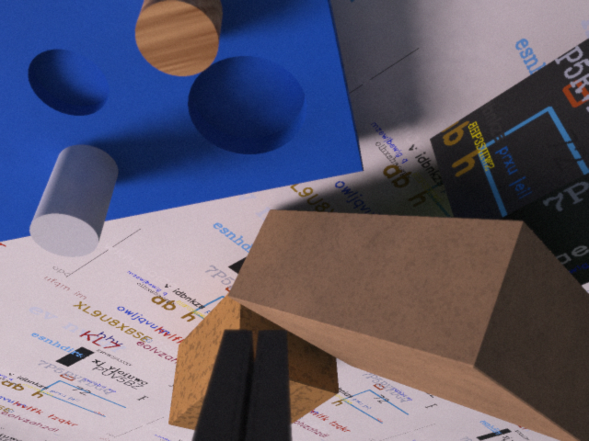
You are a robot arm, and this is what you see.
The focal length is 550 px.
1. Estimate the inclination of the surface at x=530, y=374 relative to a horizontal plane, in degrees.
54
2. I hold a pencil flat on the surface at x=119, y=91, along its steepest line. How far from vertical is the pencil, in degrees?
90
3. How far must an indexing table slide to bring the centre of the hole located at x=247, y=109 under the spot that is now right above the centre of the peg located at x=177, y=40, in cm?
4.3
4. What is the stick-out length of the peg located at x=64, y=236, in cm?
3.8
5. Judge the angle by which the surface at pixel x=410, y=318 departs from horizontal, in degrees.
90
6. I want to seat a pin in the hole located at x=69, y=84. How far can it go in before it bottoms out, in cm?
0.7
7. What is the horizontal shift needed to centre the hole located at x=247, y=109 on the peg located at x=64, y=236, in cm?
7.3
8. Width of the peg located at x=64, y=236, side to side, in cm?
2.4
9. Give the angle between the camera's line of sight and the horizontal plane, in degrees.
43
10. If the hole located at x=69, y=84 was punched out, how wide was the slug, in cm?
2.8
